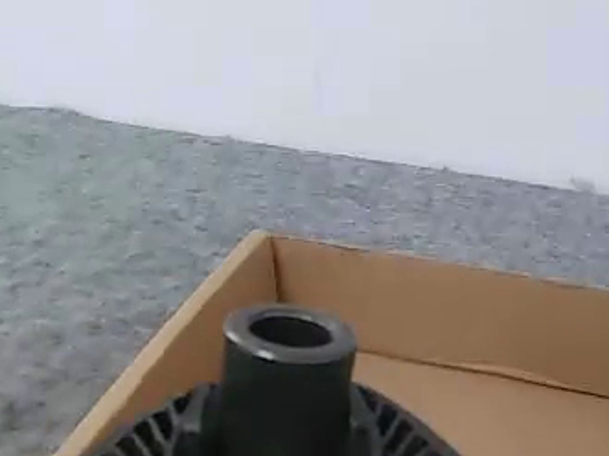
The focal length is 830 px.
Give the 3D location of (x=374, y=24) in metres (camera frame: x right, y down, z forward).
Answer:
(0.033, -0.096, 0.395)

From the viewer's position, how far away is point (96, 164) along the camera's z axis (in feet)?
1.337

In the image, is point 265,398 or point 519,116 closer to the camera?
point 265,398

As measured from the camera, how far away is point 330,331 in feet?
0.376

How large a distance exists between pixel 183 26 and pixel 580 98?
198 millimetres

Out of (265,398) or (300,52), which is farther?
(300,52)

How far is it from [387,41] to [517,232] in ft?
0.368

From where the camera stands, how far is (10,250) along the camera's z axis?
1.112 ft

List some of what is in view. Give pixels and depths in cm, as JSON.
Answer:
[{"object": "black sleeve", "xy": [275, 438], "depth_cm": 10.8}, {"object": "box", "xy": [494, 285], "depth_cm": 26.4}]

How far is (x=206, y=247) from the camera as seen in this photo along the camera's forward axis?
0.341m

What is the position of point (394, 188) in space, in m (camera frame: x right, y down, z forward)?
(0.042, -0.018, 0.389)

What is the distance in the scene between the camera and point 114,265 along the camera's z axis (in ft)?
1.079

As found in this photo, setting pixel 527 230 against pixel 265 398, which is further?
pixel 527 230

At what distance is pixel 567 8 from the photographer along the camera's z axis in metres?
0.368

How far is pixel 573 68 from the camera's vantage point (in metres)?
0.380

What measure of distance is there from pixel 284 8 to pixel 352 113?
0.202ft

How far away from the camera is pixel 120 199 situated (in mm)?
378

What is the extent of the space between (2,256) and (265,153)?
14.0cm
